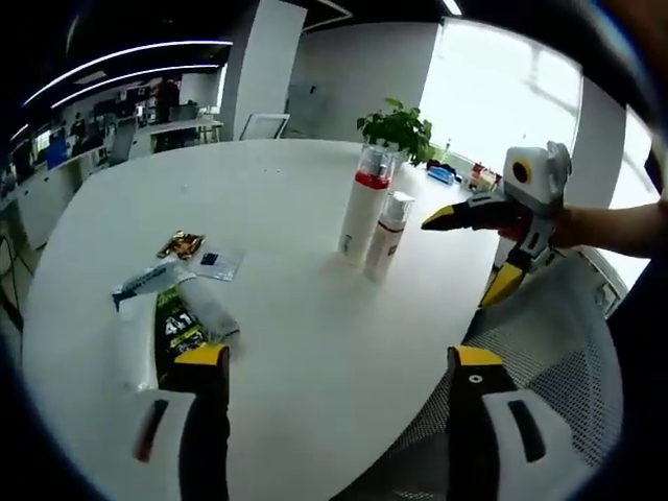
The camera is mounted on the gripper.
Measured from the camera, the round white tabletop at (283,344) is 7.8 inches away.
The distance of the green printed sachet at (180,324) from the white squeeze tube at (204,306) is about 1.7 inches.
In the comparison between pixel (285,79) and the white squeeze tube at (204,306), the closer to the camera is the white squeeze tube at (204,306).
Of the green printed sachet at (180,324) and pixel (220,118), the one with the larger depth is pixel (220,118).
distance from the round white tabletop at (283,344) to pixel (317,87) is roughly 145.1 inches
